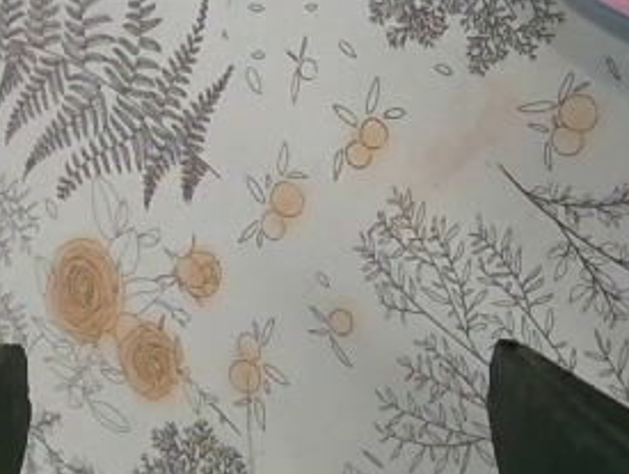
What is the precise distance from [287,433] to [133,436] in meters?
0.068

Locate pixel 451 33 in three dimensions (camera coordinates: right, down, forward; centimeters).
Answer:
(3.9, -5.8, 25.9)

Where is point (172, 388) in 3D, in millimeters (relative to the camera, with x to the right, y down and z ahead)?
(-50, 54, 316)

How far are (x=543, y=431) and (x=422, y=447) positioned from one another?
148 millimetres

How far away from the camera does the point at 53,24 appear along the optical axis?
0.344 m

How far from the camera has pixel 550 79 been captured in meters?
0.244

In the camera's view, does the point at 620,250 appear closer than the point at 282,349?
Yes

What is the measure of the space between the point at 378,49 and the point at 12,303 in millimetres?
187

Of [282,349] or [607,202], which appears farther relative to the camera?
[282,349]

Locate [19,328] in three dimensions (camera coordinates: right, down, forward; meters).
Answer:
(-0.120, 0.037, 0.358)

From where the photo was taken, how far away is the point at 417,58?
10.40 inches

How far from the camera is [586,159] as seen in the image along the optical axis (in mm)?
240

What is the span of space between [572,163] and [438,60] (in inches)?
1.95

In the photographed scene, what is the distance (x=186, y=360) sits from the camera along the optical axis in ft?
1.026

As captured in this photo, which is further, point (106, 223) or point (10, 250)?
point (10, 250)

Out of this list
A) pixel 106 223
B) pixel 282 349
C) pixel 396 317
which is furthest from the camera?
pixel 106 223

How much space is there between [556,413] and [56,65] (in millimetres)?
278

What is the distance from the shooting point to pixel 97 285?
334 mm

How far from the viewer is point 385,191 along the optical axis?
0.889ft

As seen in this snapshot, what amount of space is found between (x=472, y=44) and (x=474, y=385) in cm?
9.6

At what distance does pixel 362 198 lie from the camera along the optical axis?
275 millimetres

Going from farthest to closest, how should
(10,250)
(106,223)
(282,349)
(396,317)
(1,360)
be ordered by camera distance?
(10,250), (106,223), (282,349), (396,317), (1,360)

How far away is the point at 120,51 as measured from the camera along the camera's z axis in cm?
32.6
